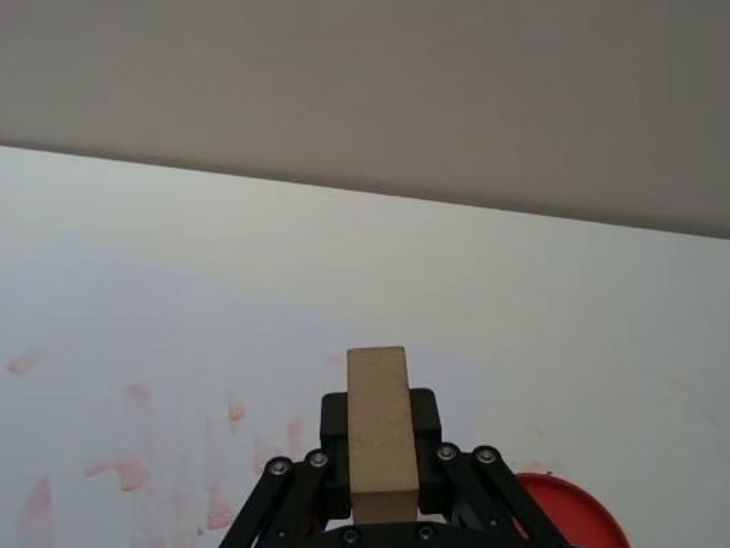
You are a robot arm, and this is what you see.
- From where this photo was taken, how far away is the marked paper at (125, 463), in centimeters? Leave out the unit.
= 25.5
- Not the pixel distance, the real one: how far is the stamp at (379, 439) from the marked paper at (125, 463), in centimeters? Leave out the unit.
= 16.3
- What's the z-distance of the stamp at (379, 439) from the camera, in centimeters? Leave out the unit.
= 14.6
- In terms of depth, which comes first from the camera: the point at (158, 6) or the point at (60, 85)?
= point at (158, 6)
